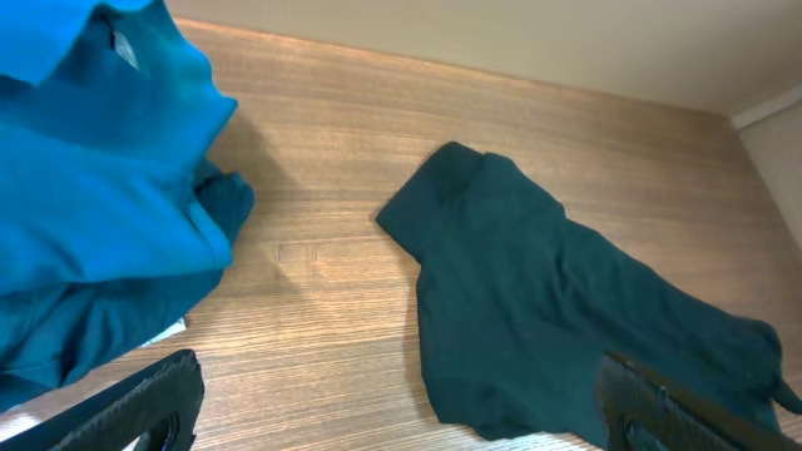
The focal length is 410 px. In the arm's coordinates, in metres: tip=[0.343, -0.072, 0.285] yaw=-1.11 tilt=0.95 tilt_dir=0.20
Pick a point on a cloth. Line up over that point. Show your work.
Cloth: pixel (539, 298)
Spot straight below the gripper: (278, 405)
Gap right in the image ≈ 0.283 m
Gap up in the image ≈ 0.122 m
Image right, in the arm's axes = (cos(yaw), sin(yaw)) = (cos(-1.11), sin(-1.11)) = (0.445, -0.896)
Image up, in the arm's axes = (-sin(yaw), cos(yaw)) = (0.896, 0.445)
Move = gap right × image right + gap up × image up = 0.283 × (0.445, -0.896) + 0.122 × (0.896, 0.445) = (0.235, -0.199) m
Goal = tip + move = (0.343, -0.072) + (0.235, -0.199) = (0.578, -0.271) m
Length of the move = √(0.235² + (-0.199)²) = 0.308 m
Lined up before moving (within 0.02 m)? 0.308 ≥ 0.02, so no
